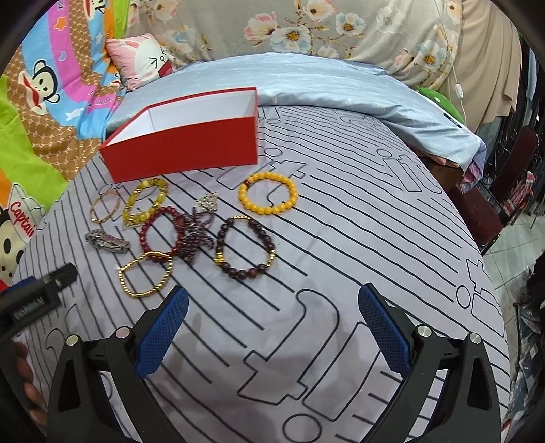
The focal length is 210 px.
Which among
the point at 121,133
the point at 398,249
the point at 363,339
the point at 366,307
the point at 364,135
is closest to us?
the point at 366,307

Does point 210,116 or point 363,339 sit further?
point 210,116

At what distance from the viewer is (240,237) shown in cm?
19.2

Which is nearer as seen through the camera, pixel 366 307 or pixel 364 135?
pixel 366 307

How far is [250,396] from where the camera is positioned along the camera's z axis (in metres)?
0.106

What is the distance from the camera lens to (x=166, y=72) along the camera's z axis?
2.544 feet

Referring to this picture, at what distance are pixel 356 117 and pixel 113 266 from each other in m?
0.505

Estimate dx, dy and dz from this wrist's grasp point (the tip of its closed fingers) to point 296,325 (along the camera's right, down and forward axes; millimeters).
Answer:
(15, 33, 11)

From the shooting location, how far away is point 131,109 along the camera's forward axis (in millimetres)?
414

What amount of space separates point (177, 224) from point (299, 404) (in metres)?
0.190

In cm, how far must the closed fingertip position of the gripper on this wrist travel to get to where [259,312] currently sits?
3.3

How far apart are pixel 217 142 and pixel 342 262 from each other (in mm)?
190

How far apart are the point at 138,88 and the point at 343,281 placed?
107.7 cm

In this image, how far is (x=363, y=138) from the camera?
318 millimetres

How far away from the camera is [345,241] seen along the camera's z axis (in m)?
0.185

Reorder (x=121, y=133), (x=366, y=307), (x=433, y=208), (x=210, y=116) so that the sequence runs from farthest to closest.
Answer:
(x=210, y=116), (x=121, y=133), (x=433, y=208), (x=366, y=307)

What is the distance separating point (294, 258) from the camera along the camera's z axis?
0.176 meters

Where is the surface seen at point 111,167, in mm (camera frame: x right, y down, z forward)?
(-235, -90, 230)

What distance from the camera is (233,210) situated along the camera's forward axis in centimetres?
21.4

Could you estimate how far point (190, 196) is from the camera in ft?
0.746

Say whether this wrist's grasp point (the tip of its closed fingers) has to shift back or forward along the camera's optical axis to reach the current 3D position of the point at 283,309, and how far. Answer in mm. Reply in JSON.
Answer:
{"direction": "forward", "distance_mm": 19}

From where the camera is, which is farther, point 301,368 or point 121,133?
point 121,133

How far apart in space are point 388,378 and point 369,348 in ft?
0.099

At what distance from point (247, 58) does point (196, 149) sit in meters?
0.980

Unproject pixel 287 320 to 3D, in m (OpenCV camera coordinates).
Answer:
(0.010, 0.066, 0.143)

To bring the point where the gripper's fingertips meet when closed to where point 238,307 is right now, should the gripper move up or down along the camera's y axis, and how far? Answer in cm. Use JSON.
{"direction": "down", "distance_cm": 2.2}

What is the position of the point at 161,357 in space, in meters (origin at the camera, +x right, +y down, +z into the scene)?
(-0.050, 0.057, 0.071)
